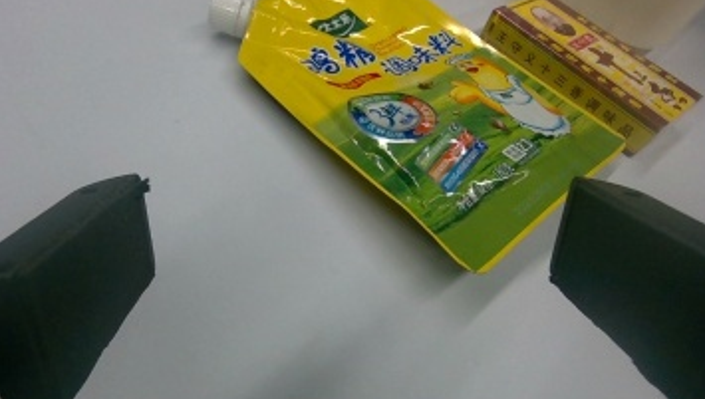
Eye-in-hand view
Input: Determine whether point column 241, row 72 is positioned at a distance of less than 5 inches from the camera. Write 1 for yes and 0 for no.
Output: 0
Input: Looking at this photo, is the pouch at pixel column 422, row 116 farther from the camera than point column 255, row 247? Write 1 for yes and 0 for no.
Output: 1
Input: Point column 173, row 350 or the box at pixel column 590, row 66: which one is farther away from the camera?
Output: the box at pixel column 590, row 66
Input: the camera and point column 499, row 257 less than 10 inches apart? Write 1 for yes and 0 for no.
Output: 1
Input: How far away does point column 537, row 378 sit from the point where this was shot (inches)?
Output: roughly 6.4 inches
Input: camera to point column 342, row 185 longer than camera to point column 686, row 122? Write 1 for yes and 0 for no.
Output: 0
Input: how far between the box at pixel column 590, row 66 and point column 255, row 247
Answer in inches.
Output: roughly 8.8 inches
